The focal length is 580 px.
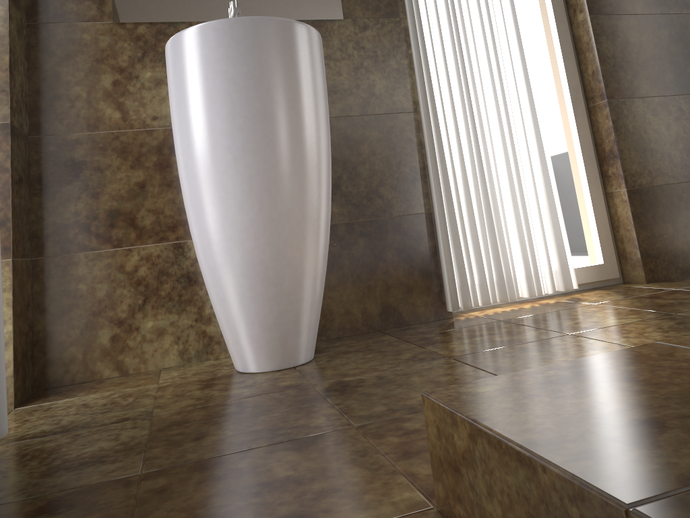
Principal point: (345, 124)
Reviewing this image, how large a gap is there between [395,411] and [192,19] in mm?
1377

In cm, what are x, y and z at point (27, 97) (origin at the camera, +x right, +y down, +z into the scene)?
(-95, -8, 174)

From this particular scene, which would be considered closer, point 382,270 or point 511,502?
point 511,502

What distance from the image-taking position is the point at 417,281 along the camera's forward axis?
1947mm

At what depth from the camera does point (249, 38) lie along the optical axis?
1.51m

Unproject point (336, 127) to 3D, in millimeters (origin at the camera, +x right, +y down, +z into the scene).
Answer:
(-29, 8, 1990)

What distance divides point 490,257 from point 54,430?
138cm

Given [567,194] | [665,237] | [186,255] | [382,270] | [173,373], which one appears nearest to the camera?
[173,373]

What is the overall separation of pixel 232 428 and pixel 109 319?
0.80 meters

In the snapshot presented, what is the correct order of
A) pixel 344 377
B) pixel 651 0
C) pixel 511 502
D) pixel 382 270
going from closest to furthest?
pixel 511 502 < pixel 344 377 < pixel 382 270 < pixel 651 0

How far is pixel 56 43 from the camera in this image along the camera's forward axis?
1807mm

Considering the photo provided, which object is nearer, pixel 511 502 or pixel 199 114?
pixel 511 502

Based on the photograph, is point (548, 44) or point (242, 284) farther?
point (548, 44)

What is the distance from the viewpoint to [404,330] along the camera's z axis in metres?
1.83

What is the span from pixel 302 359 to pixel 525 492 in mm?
1106

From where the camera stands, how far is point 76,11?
1.84m

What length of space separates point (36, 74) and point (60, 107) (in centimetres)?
13

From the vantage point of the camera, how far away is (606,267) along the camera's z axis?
7.43ft

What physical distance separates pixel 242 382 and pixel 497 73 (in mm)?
1377

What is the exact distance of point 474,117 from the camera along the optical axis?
2.08 meters

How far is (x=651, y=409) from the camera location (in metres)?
0.52

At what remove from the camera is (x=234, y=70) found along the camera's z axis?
1.49 m

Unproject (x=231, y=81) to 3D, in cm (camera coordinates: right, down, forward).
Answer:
(-29, -11, 148)
